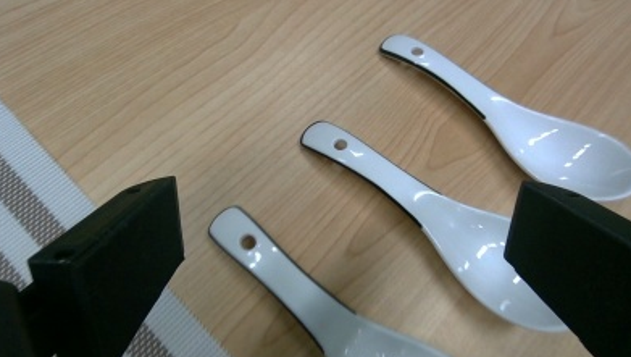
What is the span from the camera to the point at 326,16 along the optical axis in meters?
0.203

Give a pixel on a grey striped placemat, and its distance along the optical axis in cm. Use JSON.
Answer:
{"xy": [2, 149], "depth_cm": 15.8}

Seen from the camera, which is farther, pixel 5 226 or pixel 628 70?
pixel 628 70

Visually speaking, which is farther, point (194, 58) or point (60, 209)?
point (194, 58)

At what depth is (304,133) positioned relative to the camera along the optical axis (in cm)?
17.1

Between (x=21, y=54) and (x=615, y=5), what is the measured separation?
0.349 meters

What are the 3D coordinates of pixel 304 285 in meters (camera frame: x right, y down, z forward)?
(-0.004, 0.041, 0.136)

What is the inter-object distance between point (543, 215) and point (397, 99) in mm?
118

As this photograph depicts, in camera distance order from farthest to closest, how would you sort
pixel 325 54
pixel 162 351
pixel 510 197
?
pixel 325 54
pixel 510 197
pixel 162 351

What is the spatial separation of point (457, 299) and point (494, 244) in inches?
1.12

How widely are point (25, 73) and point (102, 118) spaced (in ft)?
0.162

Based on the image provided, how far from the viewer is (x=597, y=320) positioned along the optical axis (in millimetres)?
66

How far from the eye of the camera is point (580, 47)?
21.1 centimetres

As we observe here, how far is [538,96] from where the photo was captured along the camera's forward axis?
19.5cm

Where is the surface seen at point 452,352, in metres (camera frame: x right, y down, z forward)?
(0.056, 0.071, 0.143)

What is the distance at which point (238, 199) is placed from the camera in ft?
0.521

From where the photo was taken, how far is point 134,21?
19.0 centimetres

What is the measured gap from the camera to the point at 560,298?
75 millimetres
